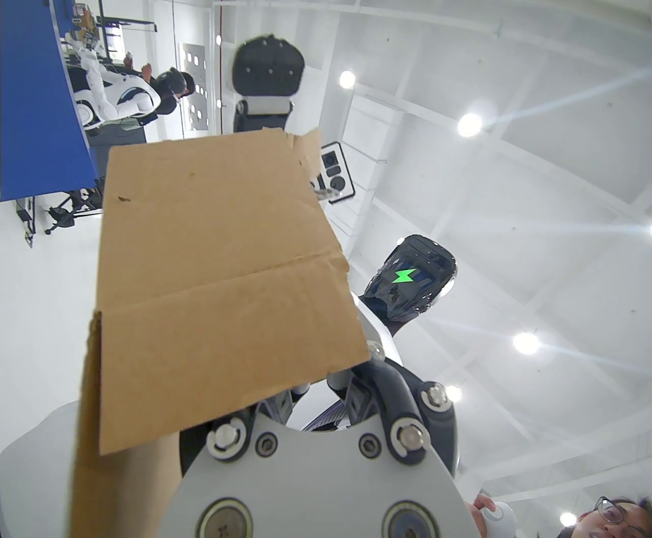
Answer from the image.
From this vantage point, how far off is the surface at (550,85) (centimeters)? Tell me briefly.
The z-distance from the camera to the surface at (550,85) is 314.9 centimeters.

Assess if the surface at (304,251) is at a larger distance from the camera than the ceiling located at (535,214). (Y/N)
N.

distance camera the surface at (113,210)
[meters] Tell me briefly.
From the viewpoint of this photo, the surface at (113,210) is 0.080 meters away.

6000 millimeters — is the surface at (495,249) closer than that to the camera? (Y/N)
Y.

